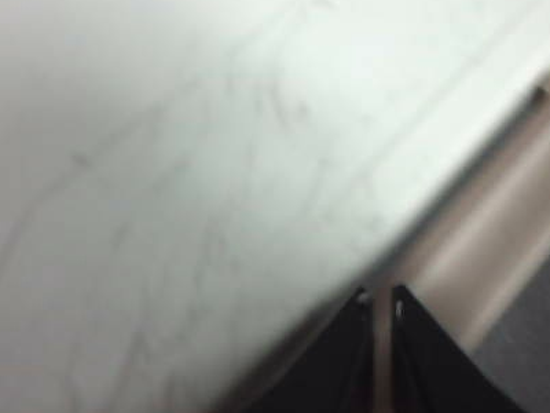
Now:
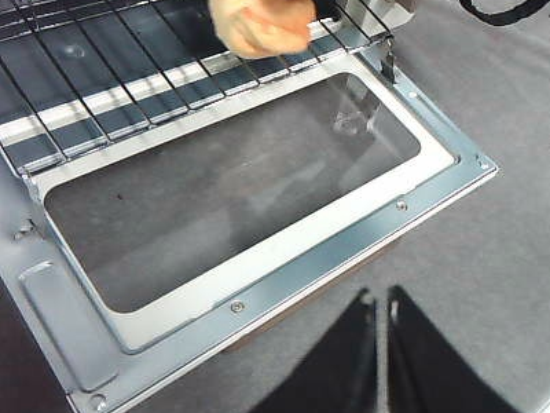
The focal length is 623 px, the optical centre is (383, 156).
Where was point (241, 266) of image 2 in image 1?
out of view
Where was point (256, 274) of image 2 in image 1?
out of view
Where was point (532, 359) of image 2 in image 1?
out of view
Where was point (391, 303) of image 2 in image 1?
on the gripper
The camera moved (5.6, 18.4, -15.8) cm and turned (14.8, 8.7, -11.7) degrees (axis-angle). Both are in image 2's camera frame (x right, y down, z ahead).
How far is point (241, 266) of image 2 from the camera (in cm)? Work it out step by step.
Match in image 1: out of view, so can't triangulate
Estimated depth ≈ 34.0 cm
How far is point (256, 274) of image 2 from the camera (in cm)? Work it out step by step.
Match in image 1: out of view, so can't triangulate
Estimated depth ≈ 33.9 cm
